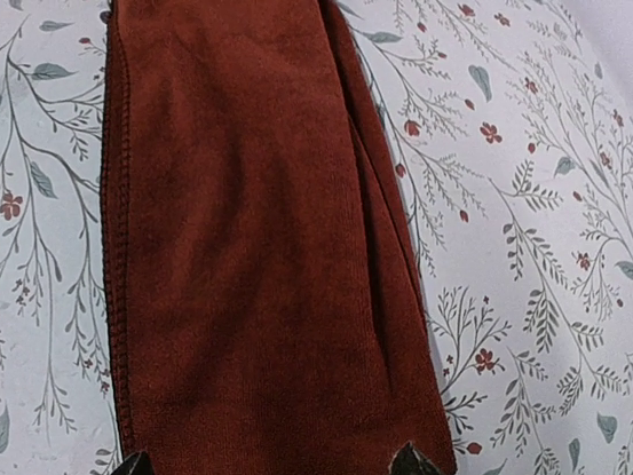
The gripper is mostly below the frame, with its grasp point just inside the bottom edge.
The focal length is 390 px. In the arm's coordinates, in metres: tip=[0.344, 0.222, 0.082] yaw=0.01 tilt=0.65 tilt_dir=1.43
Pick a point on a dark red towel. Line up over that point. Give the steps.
Dark red towel: at (273, 371)
Where the gripper would land: (256, 428)
Offset right in the picture ≈ 0.007 m
Offset up in the picture ≈ 0.025 m
Picture right, in the arm's axes = (cos(yaw), sin(yaw)) = (cos(0.01), sin(0.01)) = (1.000, 0.010)
Picture up, in the arm's axes = (-sin(yaw), cos(yaw)) = (-0.010, 1.000)
Move = offset right · picture right + offset up · picture up = 0.007 · (1.000, 0.010) + 0.025 · (-0.010, 1.000) = (0.007, 0.025) m
New position = tip + move = (0.344, 0.222) + (0.007, 0.025) = (0.351, 0.247) m
Length of the move = √(0.007² + 0.025²) = 0.026 m
Lined up to begin with (within 0.02 m)? 0.026 ≥ 0.02, so no
